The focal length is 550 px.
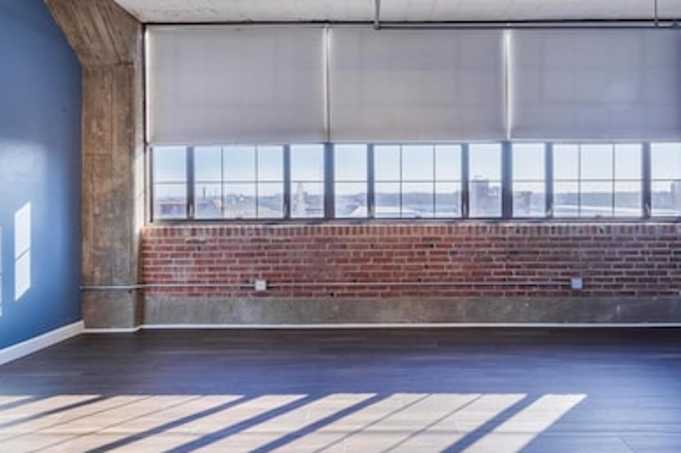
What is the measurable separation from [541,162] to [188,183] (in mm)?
3531

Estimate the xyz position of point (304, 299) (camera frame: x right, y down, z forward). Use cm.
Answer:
(-33, 69, 546)

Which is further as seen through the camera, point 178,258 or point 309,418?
point 178,258

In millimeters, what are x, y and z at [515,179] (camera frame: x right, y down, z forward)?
(1744, -467, 5361)

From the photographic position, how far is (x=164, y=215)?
5.71 metres

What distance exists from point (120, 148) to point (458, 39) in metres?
3.39

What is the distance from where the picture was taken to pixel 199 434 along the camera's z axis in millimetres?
3121

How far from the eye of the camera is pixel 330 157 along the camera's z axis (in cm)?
548

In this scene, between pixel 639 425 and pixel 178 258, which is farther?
pixel 178 258

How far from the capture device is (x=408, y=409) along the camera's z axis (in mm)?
3355

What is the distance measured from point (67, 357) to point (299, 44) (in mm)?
3361

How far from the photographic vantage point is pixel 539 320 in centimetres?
525

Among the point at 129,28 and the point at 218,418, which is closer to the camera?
the point at 218,418

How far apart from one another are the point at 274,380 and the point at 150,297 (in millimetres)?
2154

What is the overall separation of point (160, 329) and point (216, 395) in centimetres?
206

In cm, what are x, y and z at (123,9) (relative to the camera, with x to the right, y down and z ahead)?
(-195, -198, 506)

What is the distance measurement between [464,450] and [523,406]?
2.32 feet

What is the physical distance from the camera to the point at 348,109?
209 inches

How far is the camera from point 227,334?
5265 mm

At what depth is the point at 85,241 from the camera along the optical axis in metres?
5.46

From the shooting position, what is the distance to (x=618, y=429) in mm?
2991
